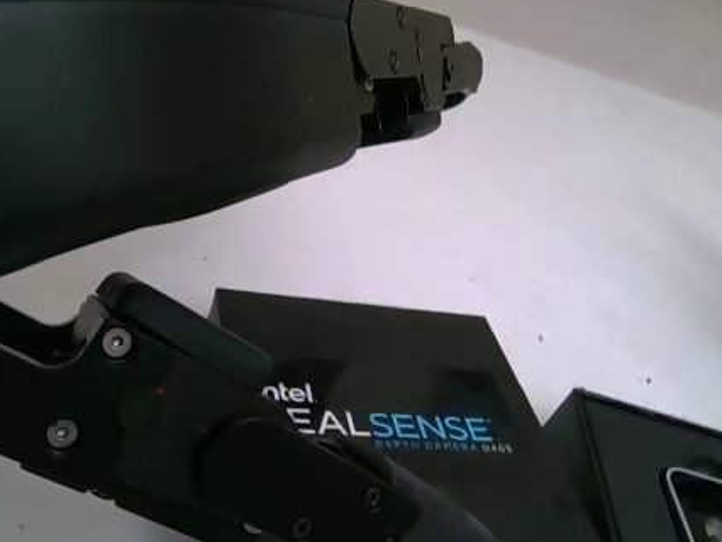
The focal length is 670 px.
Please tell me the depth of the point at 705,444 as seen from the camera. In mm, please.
198

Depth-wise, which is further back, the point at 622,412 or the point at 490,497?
point at 622,412

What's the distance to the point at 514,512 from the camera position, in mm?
160

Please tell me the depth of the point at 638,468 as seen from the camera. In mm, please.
183

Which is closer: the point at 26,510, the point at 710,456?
point at 26,510

